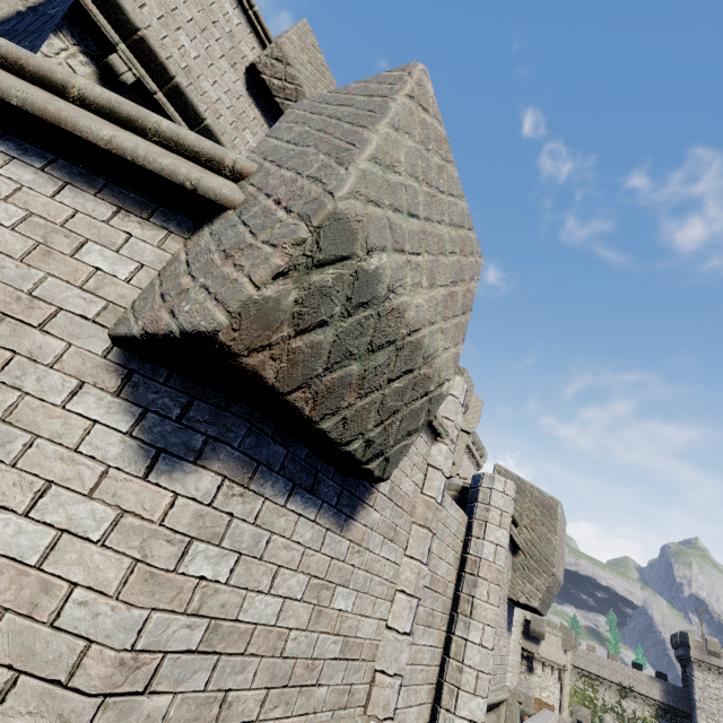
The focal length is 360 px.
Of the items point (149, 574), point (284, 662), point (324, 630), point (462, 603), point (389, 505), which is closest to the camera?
point (149, 574)

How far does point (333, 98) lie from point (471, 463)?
6102 cm

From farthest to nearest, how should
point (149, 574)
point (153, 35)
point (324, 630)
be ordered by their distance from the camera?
point (153, 35) > point (324, 630) > point (149, 574)

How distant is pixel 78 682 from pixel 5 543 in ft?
1.66

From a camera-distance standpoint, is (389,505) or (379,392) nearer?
(379,392)

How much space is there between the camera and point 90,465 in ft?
4.46

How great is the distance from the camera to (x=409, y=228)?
1698mm

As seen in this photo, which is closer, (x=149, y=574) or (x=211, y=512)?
(x=149, y=574)

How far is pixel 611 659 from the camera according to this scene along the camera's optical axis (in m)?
57.5

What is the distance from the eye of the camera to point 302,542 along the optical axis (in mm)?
1883

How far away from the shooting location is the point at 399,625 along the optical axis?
262 cm

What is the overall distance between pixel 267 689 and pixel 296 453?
1087 millimetres

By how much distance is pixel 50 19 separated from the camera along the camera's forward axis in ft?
8.78

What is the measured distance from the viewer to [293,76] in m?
6.79

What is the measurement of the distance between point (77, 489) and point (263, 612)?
0.98 m

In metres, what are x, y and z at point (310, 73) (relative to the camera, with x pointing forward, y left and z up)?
(7.10, 1.01, 5.65)

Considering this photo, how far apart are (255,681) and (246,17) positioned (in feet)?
30.0

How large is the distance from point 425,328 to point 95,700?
1838 millimetres

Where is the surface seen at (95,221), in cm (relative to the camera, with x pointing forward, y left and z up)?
(177, 130, 68)

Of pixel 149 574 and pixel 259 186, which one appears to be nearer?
pixel 149 574

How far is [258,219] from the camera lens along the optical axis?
1.51 m

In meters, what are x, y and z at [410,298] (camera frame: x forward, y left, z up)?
(1.71, -0.23, 0.30)

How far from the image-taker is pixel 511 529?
545 cm
